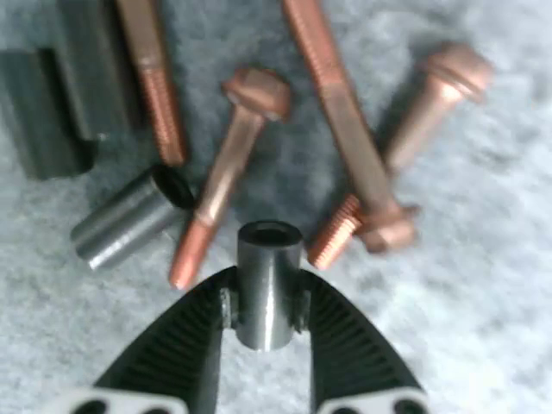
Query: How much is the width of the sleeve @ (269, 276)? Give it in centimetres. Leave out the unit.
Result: 1.9
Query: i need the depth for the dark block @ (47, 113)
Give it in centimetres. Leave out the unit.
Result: 10.2
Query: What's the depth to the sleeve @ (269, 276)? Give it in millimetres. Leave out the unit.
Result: 106
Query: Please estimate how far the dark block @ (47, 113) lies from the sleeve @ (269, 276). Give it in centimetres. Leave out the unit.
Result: 7.2
